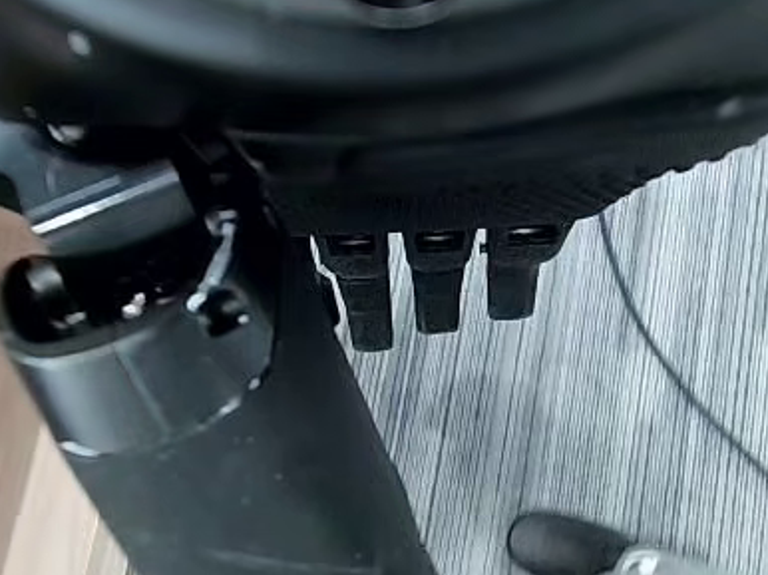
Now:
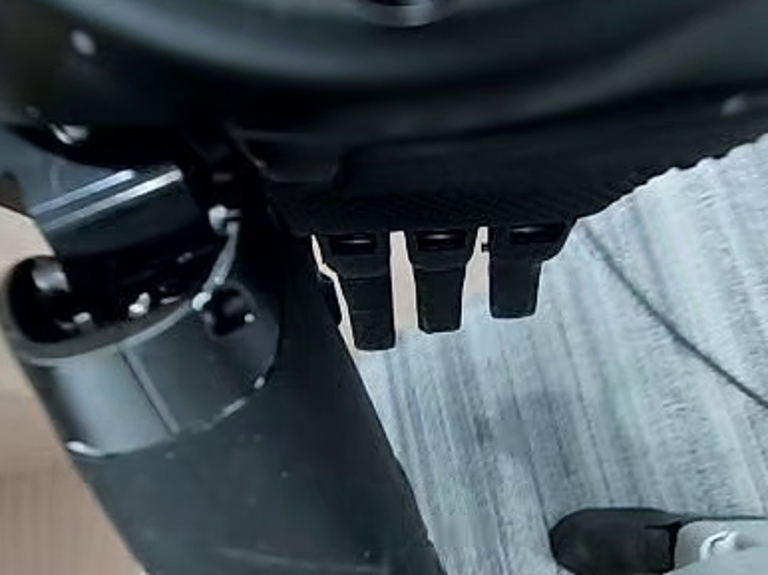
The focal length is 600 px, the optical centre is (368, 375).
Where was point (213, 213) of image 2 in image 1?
on the gripper
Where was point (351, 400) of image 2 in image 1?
on the gripper
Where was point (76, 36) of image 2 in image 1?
on the gripper
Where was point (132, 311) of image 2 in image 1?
on the gripper
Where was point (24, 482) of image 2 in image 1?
out of view
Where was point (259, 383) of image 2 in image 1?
on the gripper
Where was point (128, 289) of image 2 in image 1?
on the gripper
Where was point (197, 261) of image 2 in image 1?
on the gripper
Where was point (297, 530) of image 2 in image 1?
on the gripper
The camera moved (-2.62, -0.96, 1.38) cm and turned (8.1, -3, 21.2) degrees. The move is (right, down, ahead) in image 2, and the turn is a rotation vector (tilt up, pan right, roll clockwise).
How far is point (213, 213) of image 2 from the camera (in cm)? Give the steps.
In image 1: it moves with the camera, so can't triangulate
Depth ≈ 6.1 cm
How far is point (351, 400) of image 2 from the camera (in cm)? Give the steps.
In image 1: it moves with the camera, so can't triangulate
Depth ≈ 8.1 cm
